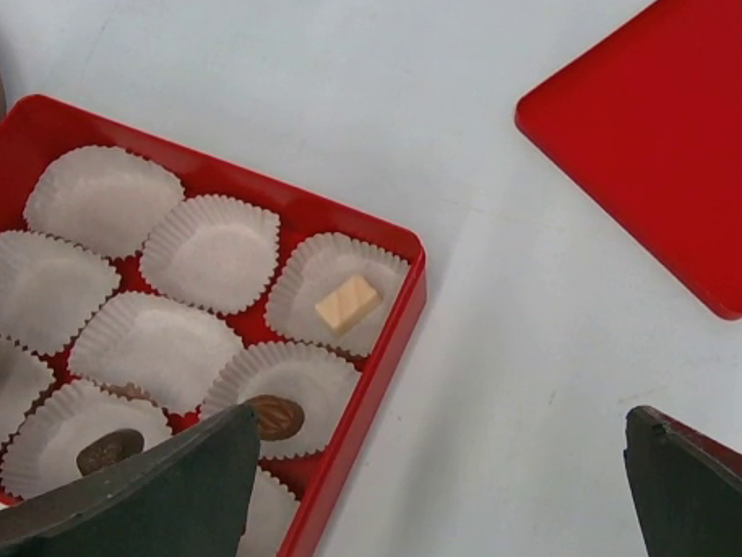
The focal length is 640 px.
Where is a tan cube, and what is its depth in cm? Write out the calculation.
Location: (356, 297)
Edge pixels: (325, 322), (372, 286)
Span in the image = sqrt((372 - 325)^2 + (322 - 286)^2) = 59 px
Physical span: about 3.4 cm
Depth = focal length * physical span / span in the image = 640 * 3.4 / 59 = 36.9 cm
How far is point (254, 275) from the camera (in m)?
0.367
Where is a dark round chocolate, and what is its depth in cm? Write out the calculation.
Location: (280, 416)
Edge pixels: (272, 395), (285, 438)
Span in the image = sqrt((285 - 272)^2 + (438 - 395)^2) = 45 px
Physical span: about 2.5 cm
Depth = focal length * physical span / span in the image = 640 * 2.5 / 45 = 35.6 cm
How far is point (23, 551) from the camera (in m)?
0.069
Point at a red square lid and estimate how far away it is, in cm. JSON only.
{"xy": [734, 122], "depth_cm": 42.4}
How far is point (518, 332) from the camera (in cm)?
37.7
